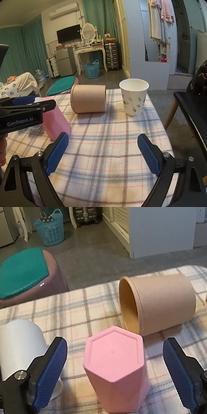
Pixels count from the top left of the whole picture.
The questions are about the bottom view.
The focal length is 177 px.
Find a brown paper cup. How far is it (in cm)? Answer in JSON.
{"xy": [157, 306], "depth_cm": 20.5}
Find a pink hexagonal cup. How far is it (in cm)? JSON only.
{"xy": [116, 368], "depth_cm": 12.2}
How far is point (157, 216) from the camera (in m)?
1.23
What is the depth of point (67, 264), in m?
1.51
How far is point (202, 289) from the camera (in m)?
0.32
